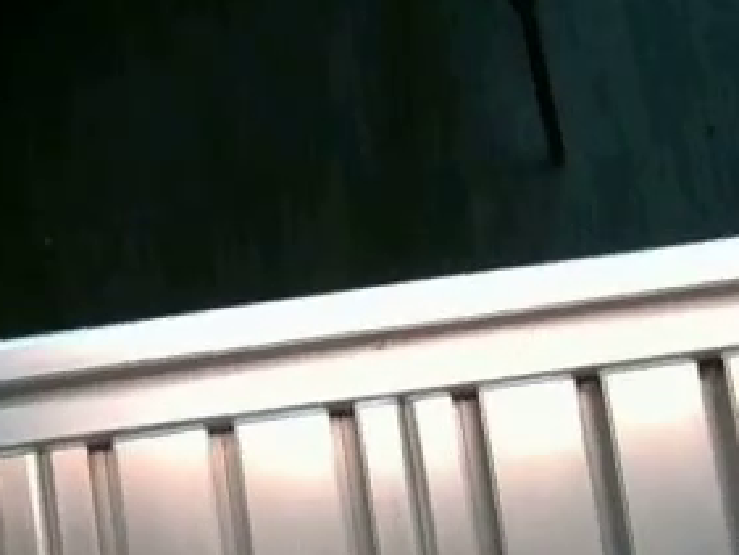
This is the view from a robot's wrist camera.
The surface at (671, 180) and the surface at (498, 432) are 0.917m apart.
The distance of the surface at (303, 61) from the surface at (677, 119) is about 0.410m.
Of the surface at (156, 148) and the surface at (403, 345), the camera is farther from the surface at (156, 148).
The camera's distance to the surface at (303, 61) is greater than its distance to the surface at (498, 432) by 0.843m.
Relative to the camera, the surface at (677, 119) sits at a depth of 1.220m.
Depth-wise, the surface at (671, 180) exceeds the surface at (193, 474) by 0.878m.
